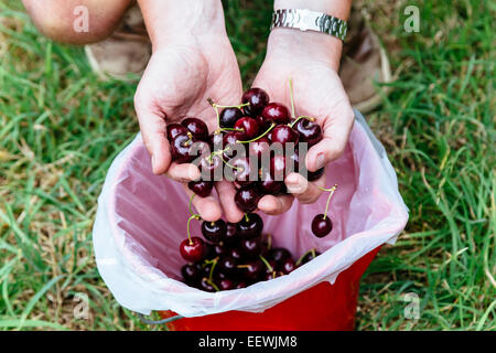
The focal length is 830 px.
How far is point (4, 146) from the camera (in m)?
1.038
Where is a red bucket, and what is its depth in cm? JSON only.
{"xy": [292, 309], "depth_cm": 73.1}
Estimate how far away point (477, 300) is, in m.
0.835
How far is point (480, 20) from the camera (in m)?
1.072
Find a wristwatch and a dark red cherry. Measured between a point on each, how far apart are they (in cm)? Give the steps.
Wristwatch: pixel (309, 21), depth ≈ 81.7 cm
Dark red cherry: pixel (276, 113), depth ≈ 75.9 cm
Difference across the image ≈ 10.1 cm
Depth difference = 81.7 - 75.9 = 5.8 cm
Total distance = sqrt(difference across the image^2 + depth difference^2) = sqrt(10.1^2 + 5.8^2) = 11.6 cm
